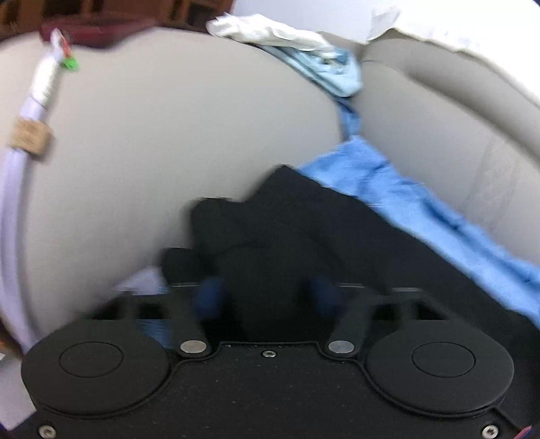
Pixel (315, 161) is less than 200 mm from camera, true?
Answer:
No
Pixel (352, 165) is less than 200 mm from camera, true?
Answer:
No
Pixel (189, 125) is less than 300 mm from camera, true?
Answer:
Yes
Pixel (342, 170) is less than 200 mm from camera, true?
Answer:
No
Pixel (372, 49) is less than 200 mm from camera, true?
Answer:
No
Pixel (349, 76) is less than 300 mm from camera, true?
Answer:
No
